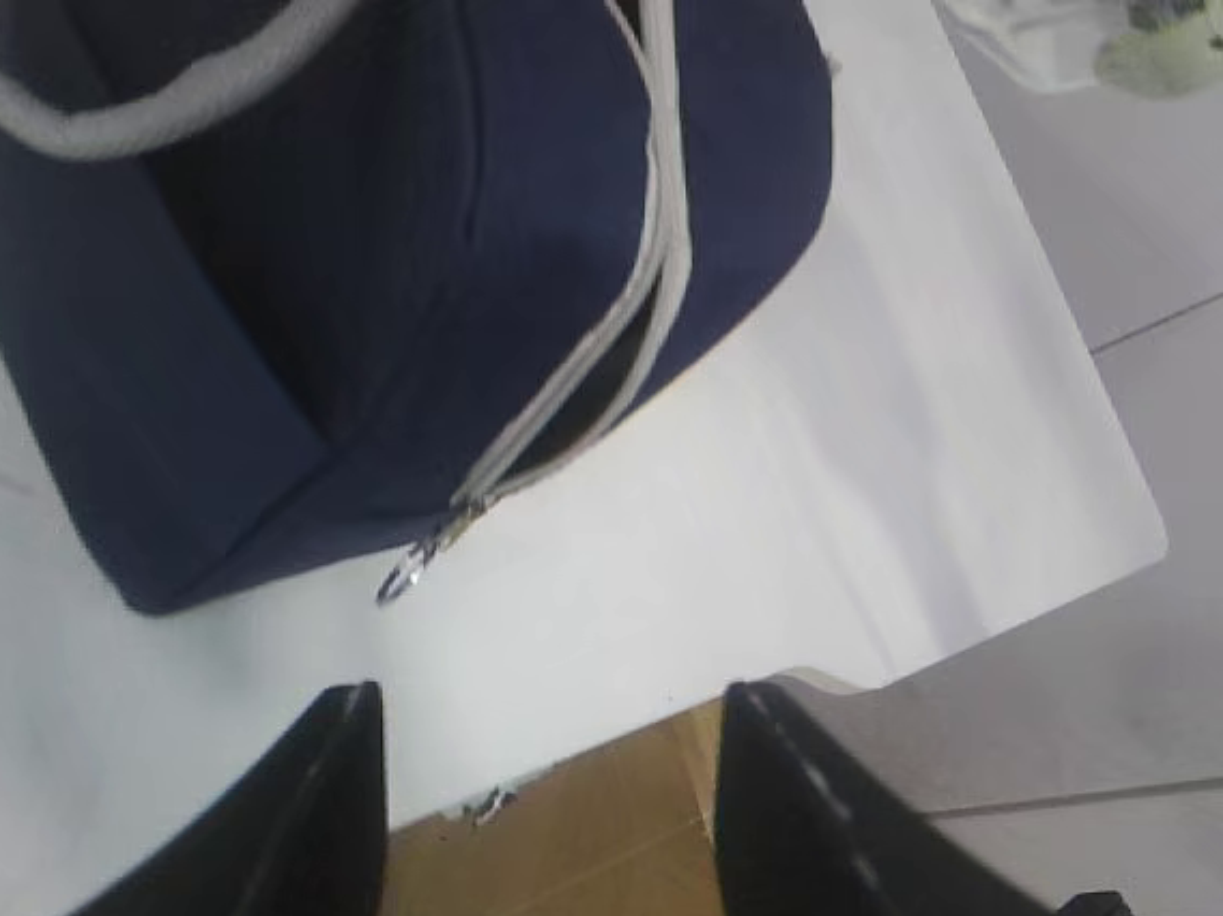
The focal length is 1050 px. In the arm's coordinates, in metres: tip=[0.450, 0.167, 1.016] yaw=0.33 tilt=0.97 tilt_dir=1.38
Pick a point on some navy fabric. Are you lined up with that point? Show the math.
Navy fabric: pixel (355, 269)
Spot straight below the gripper: (42, 892)
Offset right in the picture ≈ 0.002 m
Offset up in the picture ≈ 0.114 m
Picture right, in the arm's axes = (cos(yaw), sin(yaw)) = (cos(0.33), sin(0.33)) = (0.946, 0.324)
Picture up, in the arm's axes = (-sin(yaw), cos(yaw)) = (-0.324, 0.946)
Move = offset right × picture right + offset up × picture up = 0.002 × (0.946, 0.324) + 0.114 × (-0.324, 0.946) = (-0.035, 0.108) m
Target = tip + move = (0.450, 0.167) + (-0.035, 0.108) = (0.415, 0.275) m
Distance to move = √((-0.035)² + 0.108²) = 0.114 m
Lined up (within 0.02 m)? 0.114 ≥ 0.02, so no
